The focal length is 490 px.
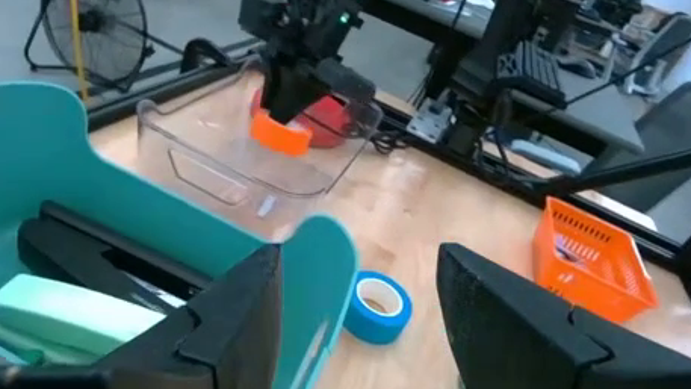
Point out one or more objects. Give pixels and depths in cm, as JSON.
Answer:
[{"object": "dark stapler", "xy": [129, 253], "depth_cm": 34.6}]

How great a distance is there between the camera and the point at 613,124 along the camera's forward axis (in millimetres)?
1046

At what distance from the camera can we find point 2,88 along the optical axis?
30.7 cm

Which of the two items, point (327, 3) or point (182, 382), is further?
point (327, 3)

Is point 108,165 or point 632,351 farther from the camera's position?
point 108,165

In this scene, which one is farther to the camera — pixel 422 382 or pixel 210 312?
pixel 422 382

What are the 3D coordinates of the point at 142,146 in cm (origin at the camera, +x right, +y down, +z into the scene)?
(-16.6, -4.0, 38.8)

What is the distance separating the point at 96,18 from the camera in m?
2.05

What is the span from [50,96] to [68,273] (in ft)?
0.41

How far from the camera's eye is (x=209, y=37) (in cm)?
325.4

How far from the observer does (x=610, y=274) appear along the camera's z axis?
618mm

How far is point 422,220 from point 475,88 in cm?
22.6

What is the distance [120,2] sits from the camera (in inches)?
80.76

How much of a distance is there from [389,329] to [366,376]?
0.139 ft

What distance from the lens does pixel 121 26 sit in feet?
6.88

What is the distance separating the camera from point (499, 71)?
2.249 ft

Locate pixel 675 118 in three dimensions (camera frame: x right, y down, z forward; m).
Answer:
(0.974, -0.226, 1.501)

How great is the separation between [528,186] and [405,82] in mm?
2758
